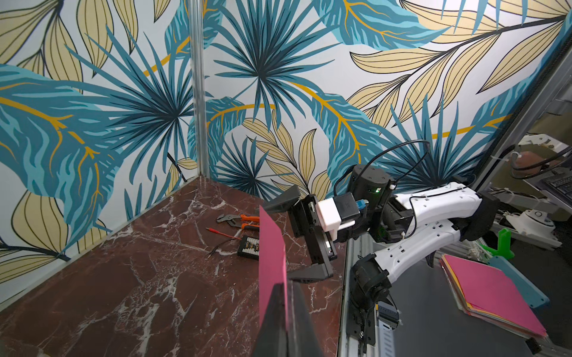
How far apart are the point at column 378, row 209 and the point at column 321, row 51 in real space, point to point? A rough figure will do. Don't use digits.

Fifty-one centimetres

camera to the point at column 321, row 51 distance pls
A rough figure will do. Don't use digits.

Sixty-three centimetres

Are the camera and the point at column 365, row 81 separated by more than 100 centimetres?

No

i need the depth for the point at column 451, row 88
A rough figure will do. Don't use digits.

Fifty-six centimetres

